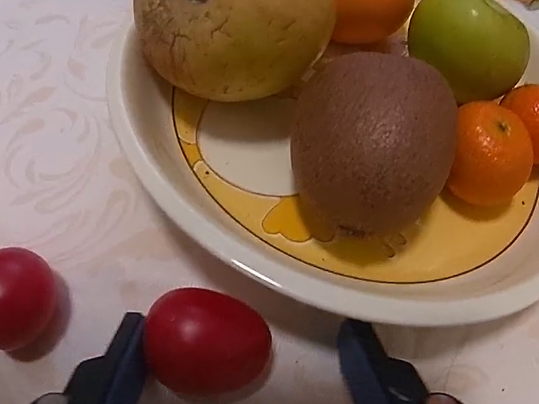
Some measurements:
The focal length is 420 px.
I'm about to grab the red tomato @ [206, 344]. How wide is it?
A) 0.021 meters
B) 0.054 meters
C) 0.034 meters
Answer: C
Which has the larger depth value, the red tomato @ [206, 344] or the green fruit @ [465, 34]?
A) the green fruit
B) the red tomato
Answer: A
